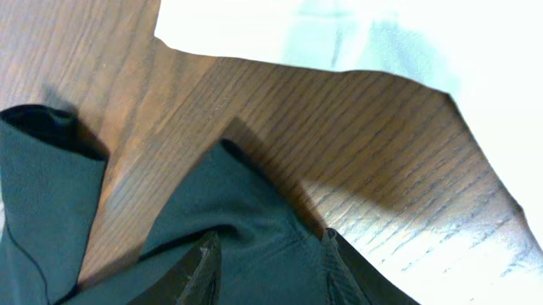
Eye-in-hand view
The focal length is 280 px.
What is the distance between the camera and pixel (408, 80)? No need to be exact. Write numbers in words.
eleven centimetres
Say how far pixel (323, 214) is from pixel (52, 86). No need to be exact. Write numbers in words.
twenty-one centimetres
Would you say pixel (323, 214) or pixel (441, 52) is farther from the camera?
pixel (323, 214)
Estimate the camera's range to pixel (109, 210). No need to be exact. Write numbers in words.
nineteen centimetres
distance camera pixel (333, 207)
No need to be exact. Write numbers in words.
thirteen centimetres
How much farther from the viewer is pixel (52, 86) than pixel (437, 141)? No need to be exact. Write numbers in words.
nine centimetres
